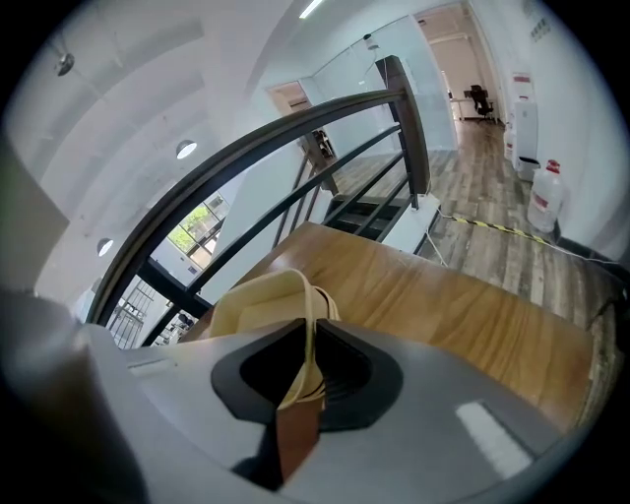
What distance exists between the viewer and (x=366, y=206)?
1.751 metres

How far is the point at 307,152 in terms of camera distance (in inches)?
74.72

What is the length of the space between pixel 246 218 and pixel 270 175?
24.99 inches

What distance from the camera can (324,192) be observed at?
216.1cm

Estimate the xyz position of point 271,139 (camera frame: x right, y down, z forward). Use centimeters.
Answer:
(-12.1, -32.0, 36.8)

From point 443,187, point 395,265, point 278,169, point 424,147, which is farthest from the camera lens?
point 278,169

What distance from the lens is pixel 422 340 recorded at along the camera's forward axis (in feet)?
0.387

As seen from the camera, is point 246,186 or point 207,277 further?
point 246,186

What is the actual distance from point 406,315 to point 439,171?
239.3cm

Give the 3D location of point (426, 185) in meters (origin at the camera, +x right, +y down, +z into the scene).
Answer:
(0.992, -0.557, 1.058)

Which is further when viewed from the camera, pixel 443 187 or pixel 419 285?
pixel 443 187

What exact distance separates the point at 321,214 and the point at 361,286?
6.750ft

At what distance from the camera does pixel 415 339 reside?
122 millimetres

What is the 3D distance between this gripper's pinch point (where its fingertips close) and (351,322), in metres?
0.094

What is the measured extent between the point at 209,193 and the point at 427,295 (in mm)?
493

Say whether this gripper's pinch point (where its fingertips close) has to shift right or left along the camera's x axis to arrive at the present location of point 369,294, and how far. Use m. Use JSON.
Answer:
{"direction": "right", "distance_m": 0.082}

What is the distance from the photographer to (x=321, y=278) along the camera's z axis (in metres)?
0.249

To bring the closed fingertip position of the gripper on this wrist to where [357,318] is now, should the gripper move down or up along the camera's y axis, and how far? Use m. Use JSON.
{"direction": "down", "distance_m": 0.033}

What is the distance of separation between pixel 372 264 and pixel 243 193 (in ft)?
6.216

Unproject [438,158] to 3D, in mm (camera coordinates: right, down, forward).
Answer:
(1972, -1421, 1713)

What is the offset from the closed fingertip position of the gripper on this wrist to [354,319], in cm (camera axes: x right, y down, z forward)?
(5.9, 3.5, 6.6)

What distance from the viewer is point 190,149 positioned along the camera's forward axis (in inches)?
89.39

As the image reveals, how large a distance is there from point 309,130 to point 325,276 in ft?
1.606

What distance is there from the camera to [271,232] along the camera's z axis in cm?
193.5

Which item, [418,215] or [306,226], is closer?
[306,226]

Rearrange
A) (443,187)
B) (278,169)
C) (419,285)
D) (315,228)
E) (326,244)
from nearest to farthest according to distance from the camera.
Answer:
(419,285) → (326,244) → (315,228) → (443,187) → (278,169)

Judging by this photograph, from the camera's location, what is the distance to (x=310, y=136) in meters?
1.774
